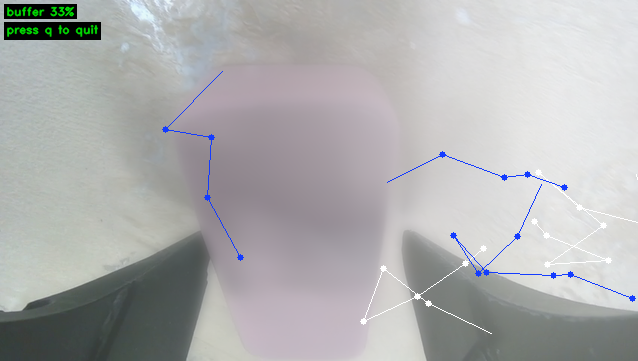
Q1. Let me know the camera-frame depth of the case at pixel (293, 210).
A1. 4.3 inches.

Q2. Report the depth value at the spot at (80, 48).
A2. 4.1 inches.

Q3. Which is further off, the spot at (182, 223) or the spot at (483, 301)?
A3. The spot at (182, 223).

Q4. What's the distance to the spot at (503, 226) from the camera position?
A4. 6.6 inches.

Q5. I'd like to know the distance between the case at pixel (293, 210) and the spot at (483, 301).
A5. 2.4 inches.

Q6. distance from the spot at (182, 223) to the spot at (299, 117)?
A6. 3.9 inches.

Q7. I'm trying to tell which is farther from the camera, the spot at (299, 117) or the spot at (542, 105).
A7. The spot at (542, 105).

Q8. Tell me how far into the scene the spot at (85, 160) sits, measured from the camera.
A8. 5.2 inches.

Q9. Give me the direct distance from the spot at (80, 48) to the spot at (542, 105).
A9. 6.6 inches.

